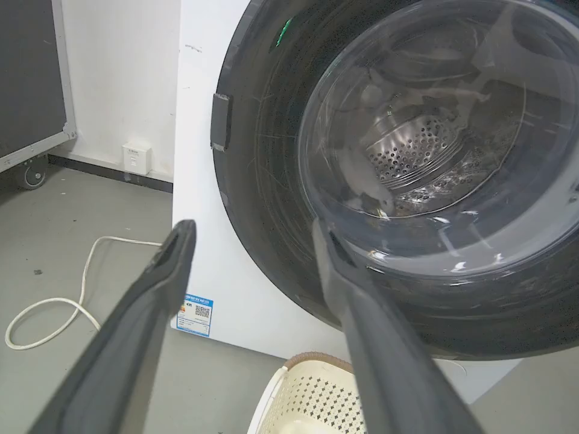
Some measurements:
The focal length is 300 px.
Measured in 3D, the distance from the point at 371,103 to the point at 383,218 is 17 cm.
Looking at the point at 40,206 and the point at 504,256, the camera sits closer to the point at 504,256.
The point at 383,218 is at a depth of 45 cm.
